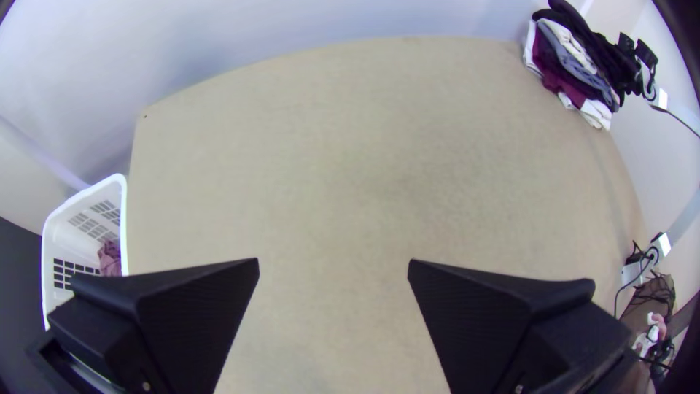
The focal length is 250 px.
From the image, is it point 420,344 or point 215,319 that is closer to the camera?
point 215,319

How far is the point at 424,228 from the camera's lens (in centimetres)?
30.0

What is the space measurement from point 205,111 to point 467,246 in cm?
46.1

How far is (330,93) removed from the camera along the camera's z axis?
1.242 feet

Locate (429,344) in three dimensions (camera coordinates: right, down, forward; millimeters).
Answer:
(117, 171, 251)

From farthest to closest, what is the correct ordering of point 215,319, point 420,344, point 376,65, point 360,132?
point 376,65
point 360,132
point 420,344
point 215,319

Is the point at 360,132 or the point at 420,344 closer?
the point at 420,344

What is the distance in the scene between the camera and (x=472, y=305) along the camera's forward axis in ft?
0.204

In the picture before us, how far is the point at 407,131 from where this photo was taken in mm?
350

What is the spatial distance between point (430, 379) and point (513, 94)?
1.738ft

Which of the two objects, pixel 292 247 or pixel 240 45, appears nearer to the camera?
pixel 292 247

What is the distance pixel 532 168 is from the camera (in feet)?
1.077

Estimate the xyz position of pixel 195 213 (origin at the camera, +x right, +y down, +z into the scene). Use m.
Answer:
(-0.192, 0.016, 0.314)

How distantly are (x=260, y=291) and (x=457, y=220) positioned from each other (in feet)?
0.864

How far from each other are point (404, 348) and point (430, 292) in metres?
0.220

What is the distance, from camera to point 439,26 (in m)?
0.495

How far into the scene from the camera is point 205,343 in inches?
2.40

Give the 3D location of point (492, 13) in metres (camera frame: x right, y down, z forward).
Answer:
(0.451, -0.532, 0.449)

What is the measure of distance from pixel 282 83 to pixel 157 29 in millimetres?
287

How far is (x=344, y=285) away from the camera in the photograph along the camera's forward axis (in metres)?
0.280

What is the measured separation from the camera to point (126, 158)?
1.791ft

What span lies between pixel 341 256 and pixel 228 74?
390mm

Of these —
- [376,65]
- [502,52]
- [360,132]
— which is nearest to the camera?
[360,132]
